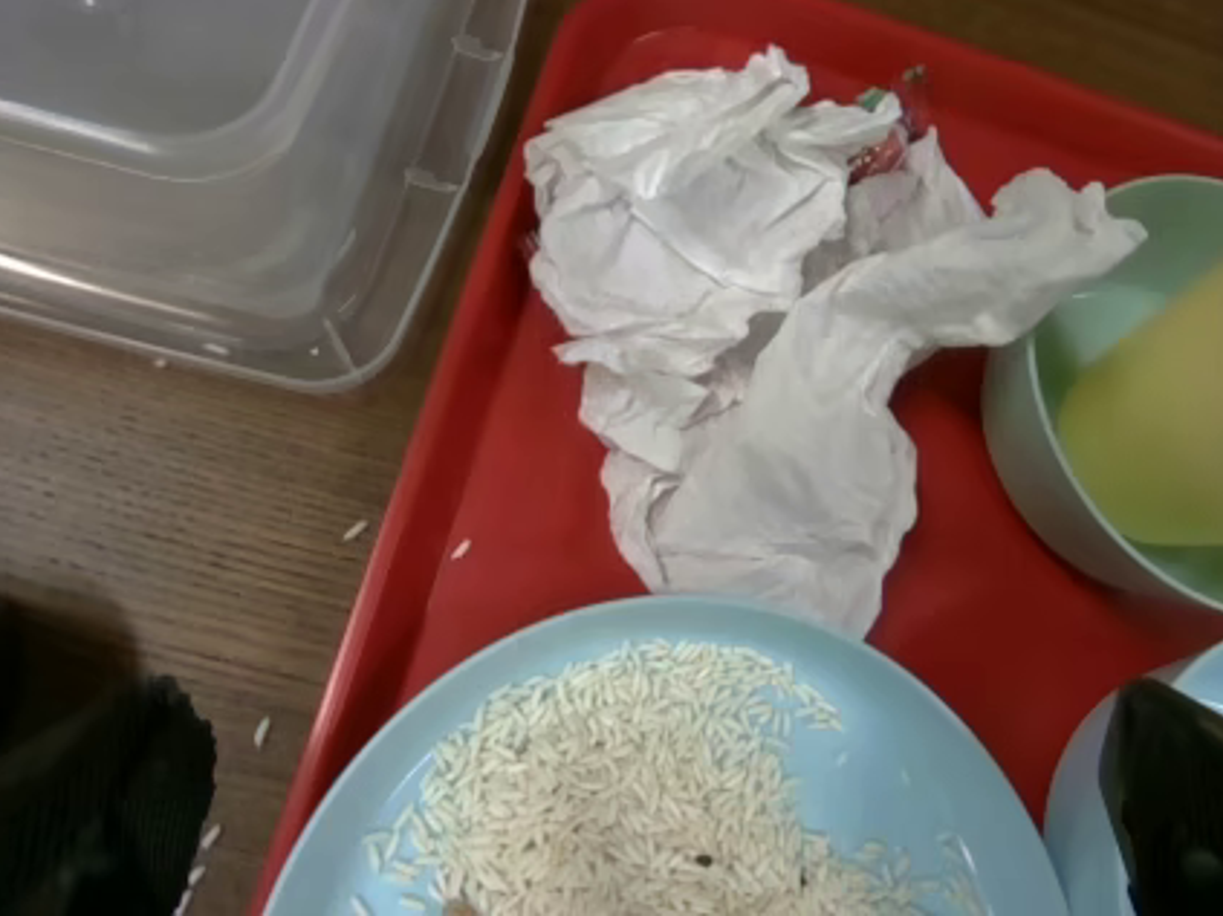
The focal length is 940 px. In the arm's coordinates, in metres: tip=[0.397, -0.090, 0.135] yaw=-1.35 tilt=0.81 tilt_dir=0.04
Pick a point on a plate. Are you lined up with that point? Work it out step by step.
Plate: pixel (903, 787)
Spot straight below the gripper: (546, 726)
Error right in the picture ≈ 0.089 m
Error up in the picture ≈ -0.014 m
Picture right, in the arm's axes = (cos(yaw), sin(yaw)) = (cos(-1.35), sin(-1.35)) = (0.219, -0.976)
Picture up, in the arm's axes = (-sin(yaw), cos(yaw)) = (0.976, 0.219)
Move = error right × picture right + error up × picture up = 0.089 × (0.219, -0.976) + (-0.014) × (0.976, 0.219) = (0.006, -0.090) m
Target = tip + move = (0.397, -0.090) + (0.006, -0.090) = (0.403, -0.180) m
Length of the move = √(0.006² + (-0.090)²) = 0.090 m
Lined up (within 0.02 m)? 0.090 ≥ 0.02, so no
